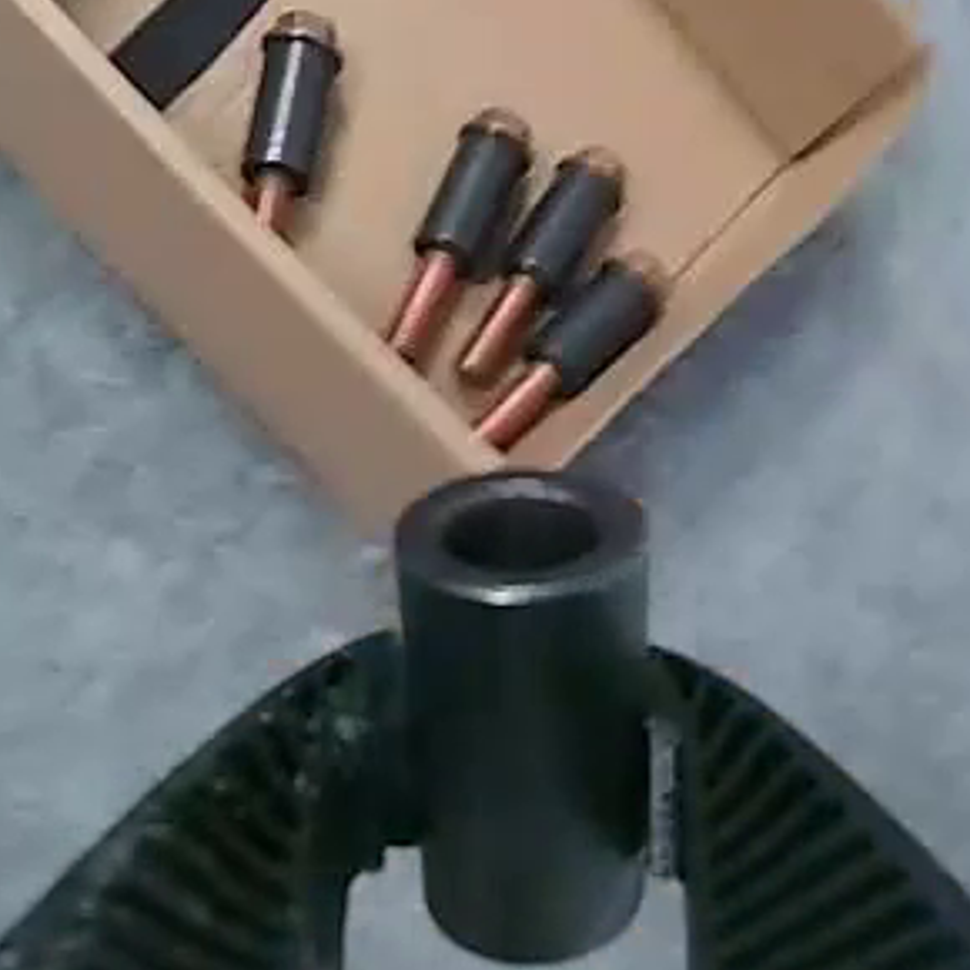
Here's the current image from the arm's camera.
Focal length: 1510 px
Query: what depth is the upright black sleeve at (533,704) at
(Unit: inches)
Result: 4.7
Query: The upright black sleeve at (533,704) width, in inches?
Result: 0.9
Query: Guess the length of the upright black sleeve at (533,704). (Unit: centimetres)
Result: 4.3
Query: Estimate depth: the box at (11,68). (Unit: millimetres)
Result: 311
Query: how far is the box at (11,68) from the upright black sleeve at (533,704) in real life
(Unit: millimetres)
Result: 246
